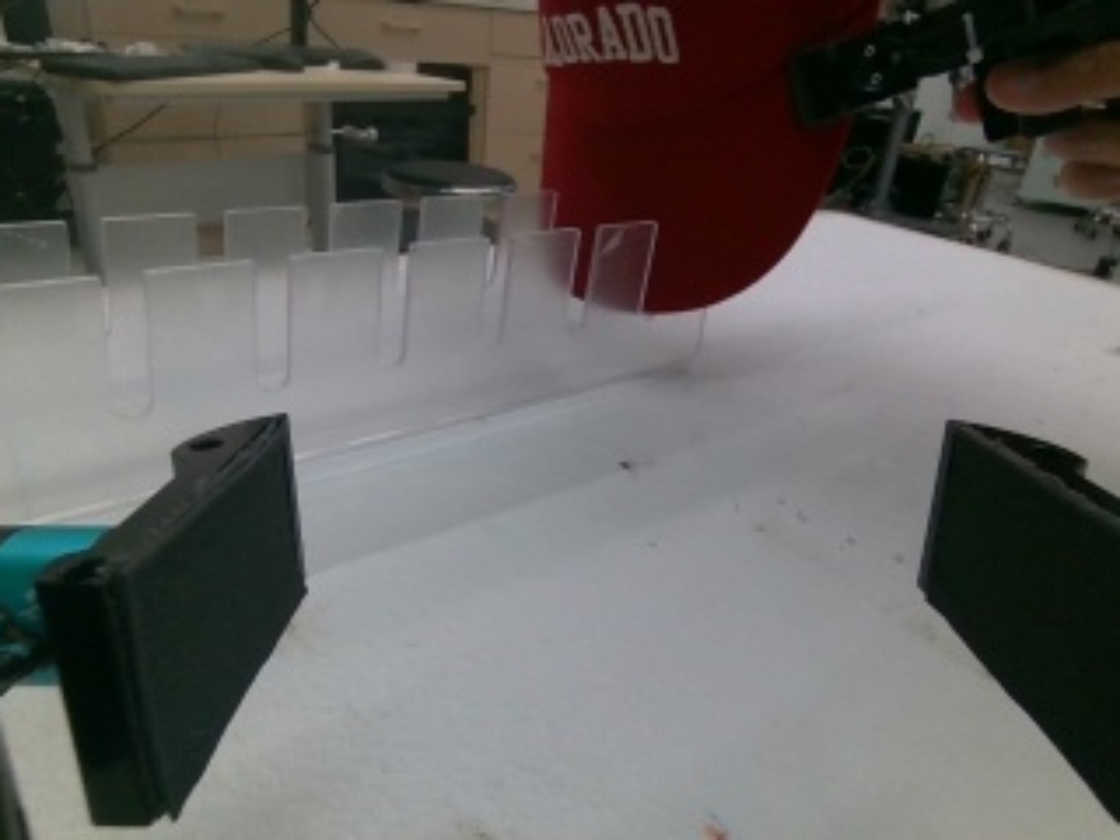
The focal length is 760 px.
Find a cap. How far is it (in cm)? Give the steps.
Location: (680, 148)
Edges: (544, 155), (838, 155)
Span in the image = 838 - 544 = 294 px
Actual span ≈ 11.7 cm
Distance = focal length · actual span / span in the image = 760 · 11.7 / 294 = 30.2 cm
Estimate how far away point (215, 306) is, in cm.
21.1
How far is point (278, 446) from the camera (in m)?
0.09
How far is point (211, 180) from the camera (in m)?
1.89
